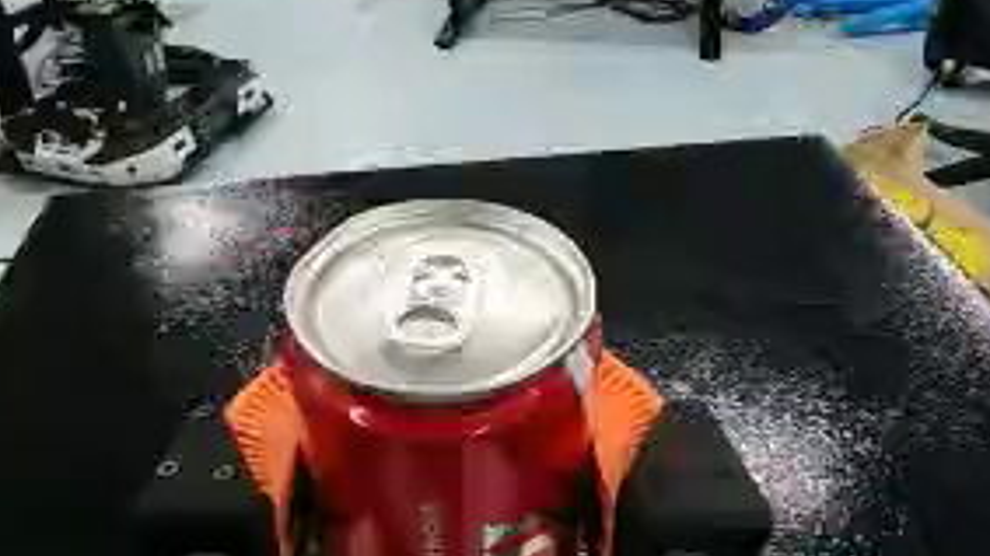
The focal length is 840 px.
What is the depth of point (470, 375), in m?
0.132
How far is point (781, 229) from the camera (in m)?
0.430
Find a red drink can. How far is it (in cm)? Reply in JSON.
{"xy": [442, 340], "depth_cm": 13.6}
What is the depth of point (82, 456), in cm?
32.9
